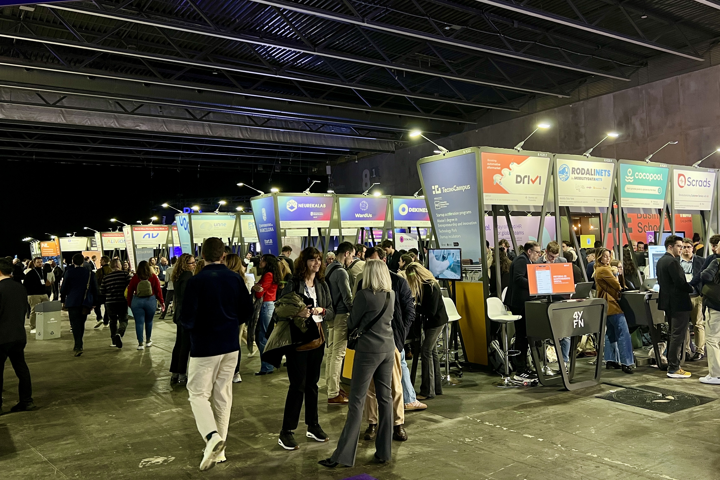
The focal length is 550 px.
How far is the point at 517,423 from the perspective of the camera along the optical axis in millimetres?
4578

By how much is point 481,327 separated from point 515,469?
10.9 feet

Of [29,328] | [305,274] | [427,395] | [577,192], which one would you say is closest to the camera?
[305,274]

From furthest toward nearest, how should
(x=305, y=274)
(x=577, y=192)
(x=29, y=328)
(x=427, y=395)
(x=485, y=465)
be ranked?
(x=29, y=328)
(x=577, y=192)
(x=427, y=395)
(x=305, y=274)
(x=485, y=465)

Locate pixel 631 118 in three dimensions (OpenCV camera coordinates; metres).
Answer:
(7.34, -3.29, 14.88)

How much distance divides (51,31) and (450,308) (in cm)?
1070

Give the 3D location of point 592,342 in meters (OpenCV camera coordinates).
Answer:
(3.27, 1.44, 7.75)

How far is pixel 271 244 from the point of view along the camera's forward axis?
11.8 m

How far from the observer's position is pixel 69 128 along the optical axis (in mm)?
18703

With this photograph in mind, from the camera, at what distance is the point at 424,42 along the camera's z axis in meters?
13.1

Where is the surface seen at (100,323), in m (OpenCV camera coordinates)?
(-6.24, 2.01, 13.23)

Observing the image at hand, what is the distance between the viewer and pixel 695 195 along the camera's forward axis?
10.9 metres

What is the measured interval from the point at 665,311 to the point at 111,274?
321 inches

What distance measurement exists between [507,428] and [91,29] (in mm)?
11520

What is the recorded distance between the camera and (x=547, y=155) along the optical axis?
796 centimetres

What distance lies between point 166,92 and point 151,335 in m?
7.32

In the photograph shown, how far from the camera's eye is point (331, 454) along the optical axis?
3.96 m

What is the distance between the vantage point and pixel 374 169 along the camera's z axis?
2394 cm

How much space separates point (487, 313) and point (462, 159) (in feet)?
6.83

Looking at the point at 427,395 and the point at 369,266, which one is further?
the point at 427,395

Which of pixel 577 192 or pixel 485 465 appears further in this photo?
pixel 577 192

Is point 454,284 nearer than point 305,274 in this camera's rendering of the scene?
No

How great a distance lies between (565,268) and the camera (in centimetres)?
584
